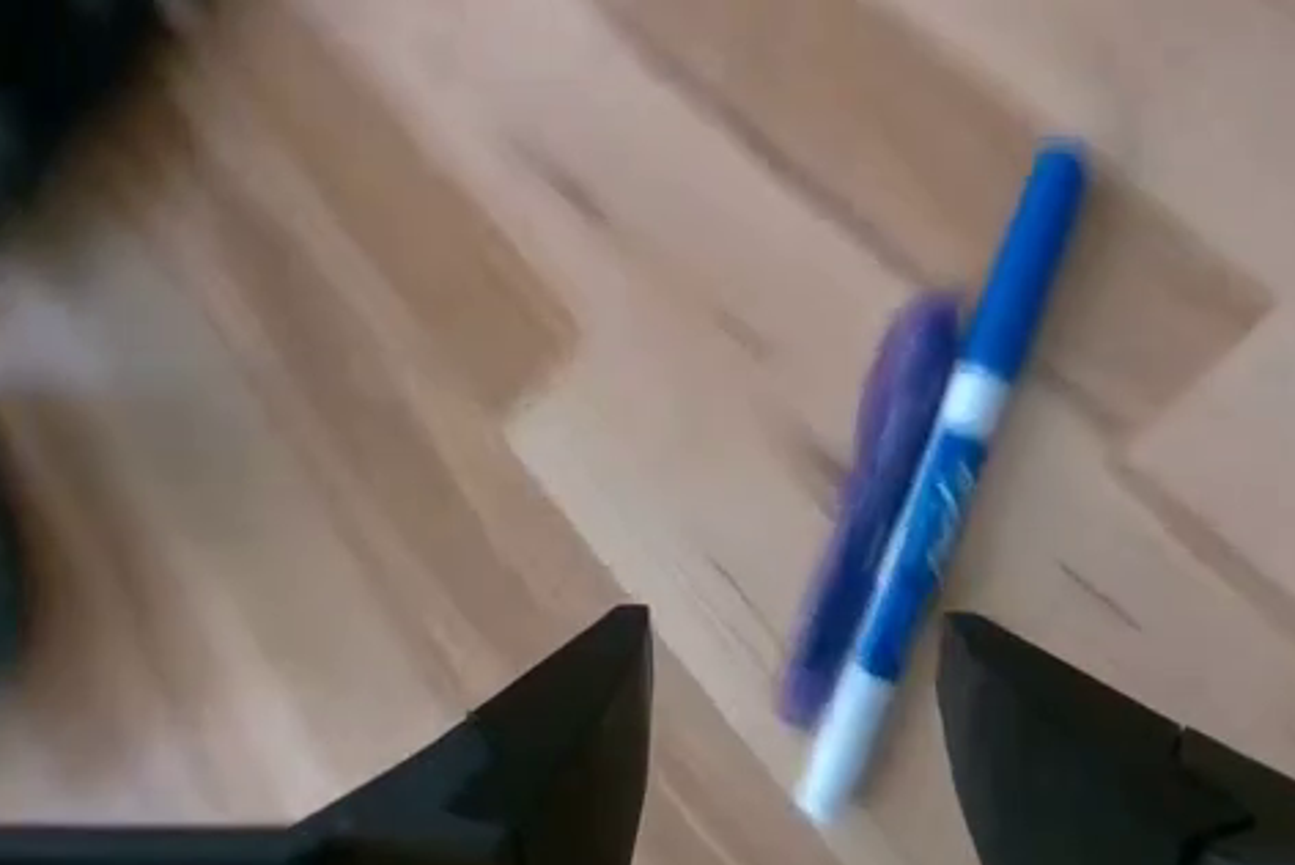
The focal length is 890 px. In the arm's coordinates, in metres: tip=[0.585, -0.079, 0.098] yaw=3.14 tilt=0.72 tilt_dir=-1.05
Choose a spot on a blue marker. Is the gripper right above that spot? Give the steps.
Blue marker: at (945, 481)
Spot straight below the gripper: (936, 690)
Error right in the image ≈ 0.007 m
Error up in the image ≈ 0.039 m
Image right, in the arm's axes = (cos(yaw), sin(yaw)) = (cos(3.14), sin(3.14)) = (-1.000, 0.002)
Image up, in the arm's axes = (-sin(yaw), cos(yaw)) = (-0.002, -1.000)
Move = error right * image right + error up * image up = 0.007 * (-1.000, 0.002) + 0.039 * (-0.002, -1.000) = (-0.007, -0.039) m
Target = tip + move = (0.585, -0.079) + (-0.007, -0.039) = (0.578, -0.118) m
Distance to move = sqrt((-0.007)^2 + (-0.039)^2) = 0.040 m
Lined up (within 0.02 m)? 0.040 >= 0.02, so no
